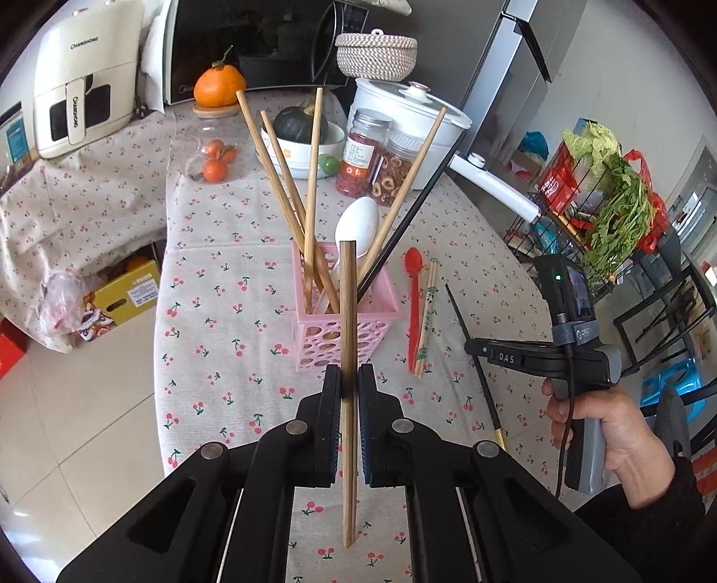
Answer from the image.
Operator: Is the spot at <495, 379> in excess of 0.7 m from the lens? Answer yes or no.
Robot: no
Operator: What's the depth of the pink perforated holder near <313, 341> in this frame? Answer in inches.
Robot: roughly 8.3 in
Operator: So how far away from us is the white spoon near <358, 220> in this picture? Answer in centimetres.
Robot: roughly 21.5 cm
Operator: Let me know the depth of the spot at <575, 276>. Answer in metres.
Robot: roughly 0.177 m
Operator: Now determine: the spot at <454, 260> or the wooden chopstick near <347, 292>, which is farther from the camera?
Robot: the spot at <454, 260>
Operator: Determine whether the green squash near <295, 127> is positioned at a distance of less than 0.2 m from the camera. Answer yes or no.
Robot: no
